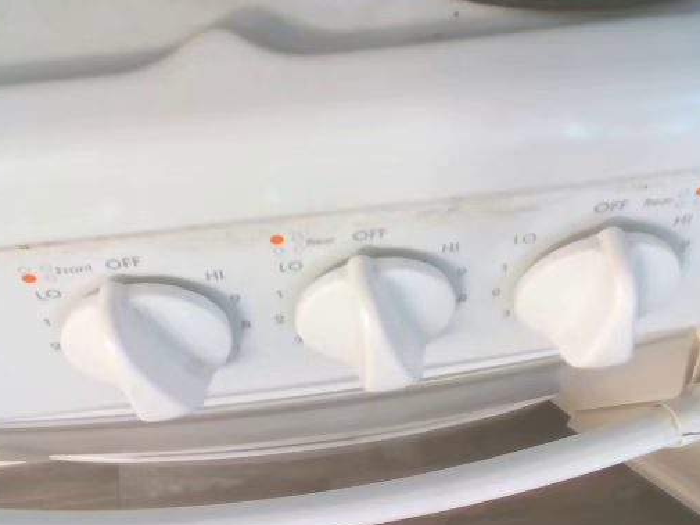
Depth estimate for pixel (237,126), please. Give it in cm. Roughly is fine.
21 cm.
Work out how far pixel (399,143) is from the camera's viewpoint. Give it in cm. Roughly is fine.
21 cm.
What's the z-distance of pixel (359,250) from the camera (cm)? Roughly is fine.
24 cm.
